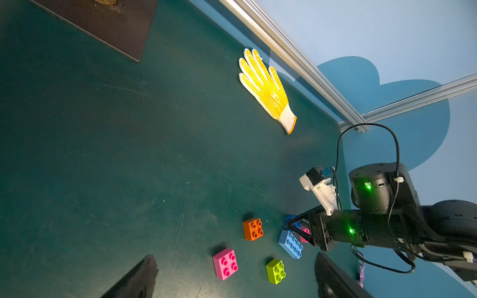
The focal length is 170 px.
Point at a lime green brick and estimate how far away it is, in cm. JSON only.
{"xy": [275, 267], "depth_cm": 33.1}
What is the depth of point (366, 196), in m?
0.247
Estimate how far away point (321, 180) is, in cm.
33.0
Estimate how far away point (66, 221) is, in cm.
17.4
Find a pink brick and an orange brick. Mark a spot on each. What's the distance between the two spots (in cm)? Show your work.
Pink brick: at (224, 259), depth ≈ 25.8 cm
Orange brick: at (252, 225), depth ≈ 30.6 cm
Difference in the image plane ≈ 5.7 cm
Depth difference = 30.6 − 25.8 = 4.8 cm
Distance = √(difference in the image plane² + depth difference²) = √(5.7² + 4.8²) = 7.5 cm
